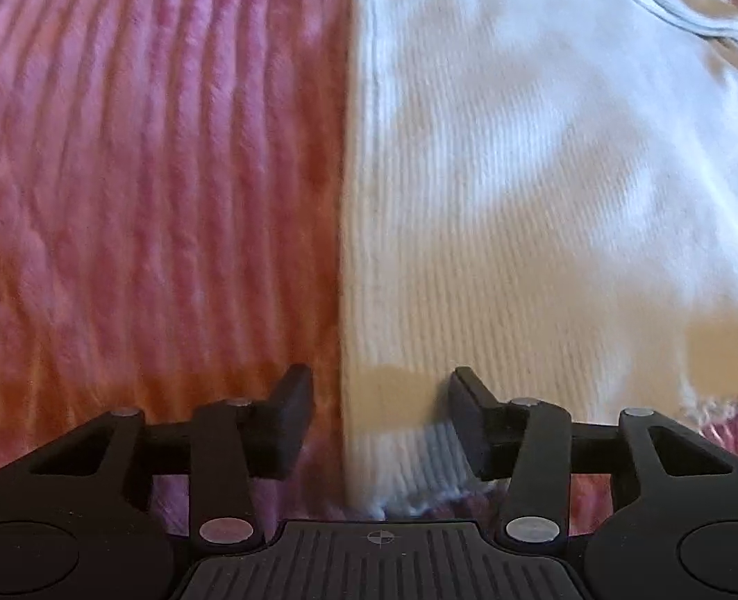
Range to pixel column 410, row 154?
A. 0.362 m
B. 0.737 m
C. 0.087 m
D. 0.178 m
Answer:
D.
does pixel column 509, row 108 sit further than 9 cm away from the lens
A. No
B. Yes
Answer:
B.
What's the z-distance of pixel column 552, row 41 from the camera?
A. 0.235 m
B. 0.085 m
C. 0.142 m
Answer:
A.
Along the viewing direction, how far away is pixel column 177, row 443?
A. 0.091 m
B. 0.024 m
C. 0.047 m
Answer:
A.
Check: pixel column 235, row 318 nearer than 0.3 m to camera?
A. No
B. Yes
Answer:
B.
